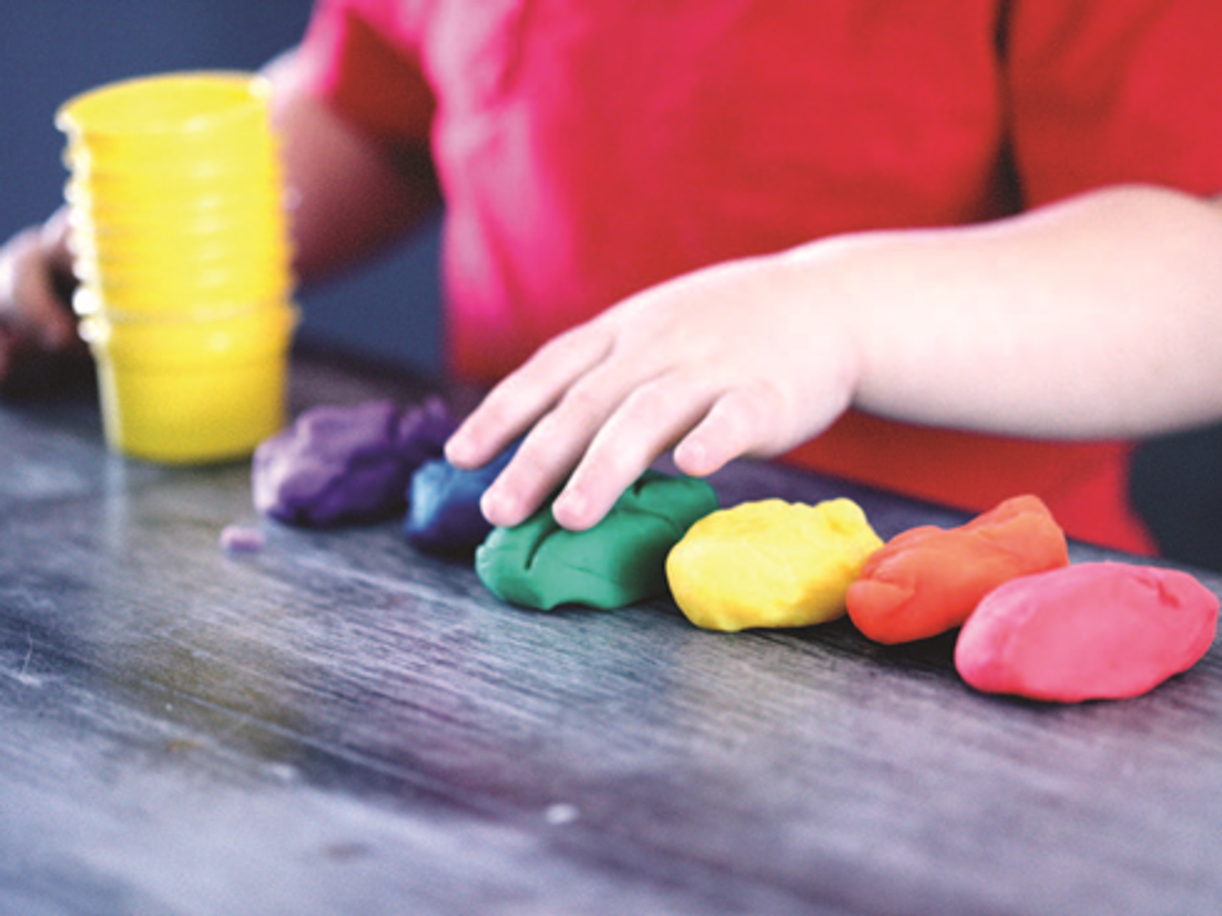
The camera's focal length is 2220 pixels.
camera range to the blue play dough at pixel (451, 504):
604 millimeters
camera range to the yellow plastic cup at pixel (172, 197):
683 millimeters
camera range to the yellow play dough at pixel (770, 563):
552 millimeters
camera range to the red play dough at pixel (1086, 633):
519 millimeters
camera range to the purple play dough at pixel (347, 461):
639 millimeters
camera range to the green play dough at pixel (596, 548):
570 millimeters
